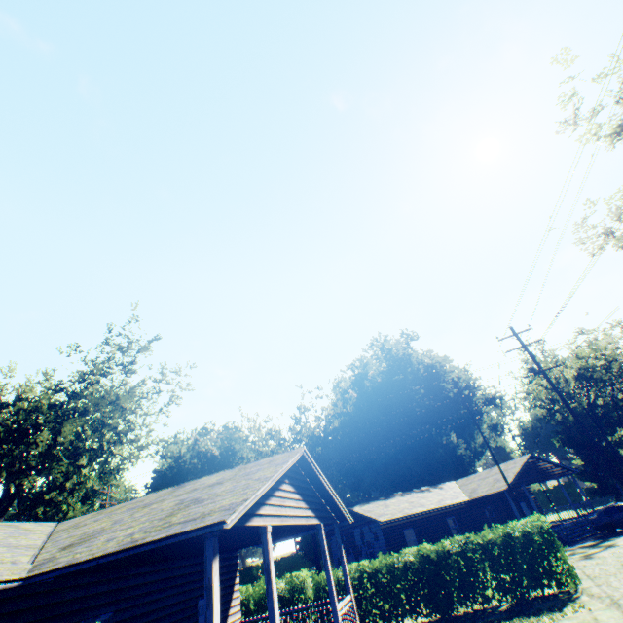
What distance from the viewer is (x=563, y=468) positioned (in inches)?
1218

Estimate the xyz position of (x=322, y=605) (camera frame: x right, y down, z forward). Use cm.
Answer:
(56, 1481, 1567)

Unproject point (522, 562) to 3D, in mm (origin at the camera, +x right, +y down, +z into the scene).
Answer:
(9472, 11266, 14000)

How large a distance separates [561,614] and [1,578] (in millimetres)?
16986

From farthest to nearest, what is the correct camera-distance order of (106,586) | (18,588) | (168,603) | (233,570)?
(233,570) > (168,603) > (106,586) > (18,588)

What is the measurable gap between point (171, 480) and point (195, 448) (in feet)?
19.5

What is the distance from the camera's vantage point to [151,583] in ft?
32.5

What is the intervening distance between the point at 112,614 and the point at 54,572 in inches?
164

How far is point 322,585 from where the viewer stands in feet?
52.9

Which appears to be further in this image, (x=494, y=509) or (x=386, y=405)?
(x=386, y=405)

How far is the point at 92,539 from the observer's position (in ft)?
23.8

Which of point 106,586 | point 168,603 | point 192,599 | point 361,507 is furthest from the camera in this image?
point 361,507

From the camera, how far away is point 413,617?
630 inches

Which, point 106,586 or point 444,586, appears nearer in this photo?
point 106,586

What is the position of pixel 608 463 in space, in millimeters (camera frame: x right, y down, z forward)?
(13970, 7156, 14633)

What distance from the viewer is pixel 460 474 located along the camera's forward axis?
4491 cm

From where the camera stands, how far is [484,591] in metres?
14.2

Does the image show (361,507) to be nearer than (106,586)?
No

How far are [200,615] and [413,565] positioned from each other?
10.0m

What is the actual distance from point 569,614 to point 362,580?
8396mm

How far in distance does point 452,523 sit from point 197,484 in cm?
3129

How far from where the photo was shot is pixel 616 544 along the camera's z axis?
20.1 m

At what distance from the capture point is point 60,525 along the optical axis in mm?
11586
